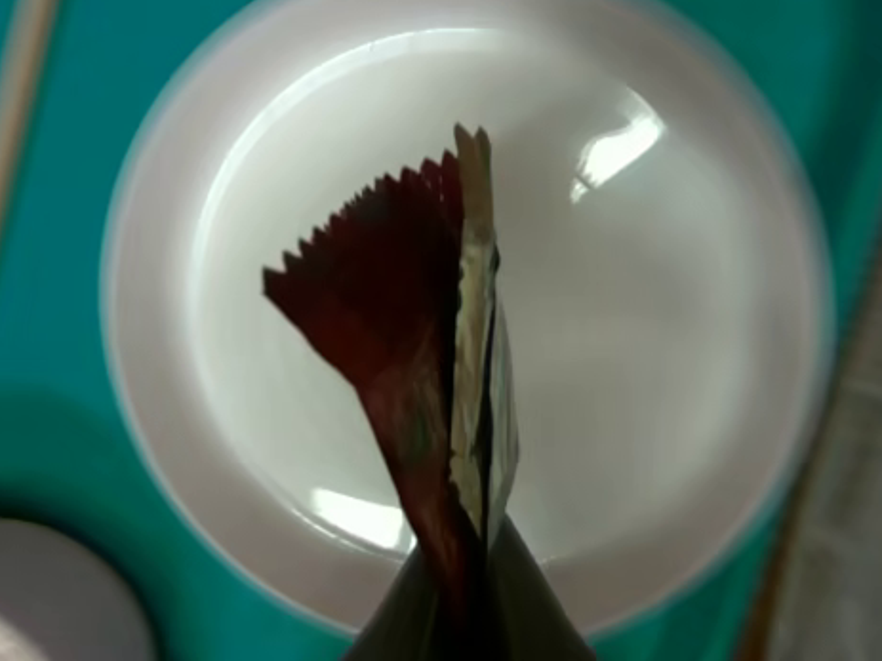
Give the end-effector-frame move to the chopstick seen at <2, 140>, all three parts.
12.5 cm to the left, 4.6 cm up, 9.6 cm forward.
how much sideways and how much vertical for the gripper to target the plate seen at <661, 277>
4.6 cm to the right, 1.7 cm up.
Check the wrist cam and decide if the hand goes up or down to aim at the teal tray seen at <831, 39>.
Up.
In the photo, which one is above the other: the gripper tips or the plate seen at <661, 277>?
The plate seen at <661, 277>.
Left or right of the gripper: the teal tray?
Right.
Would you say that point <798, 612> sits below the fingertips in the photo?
Yes.
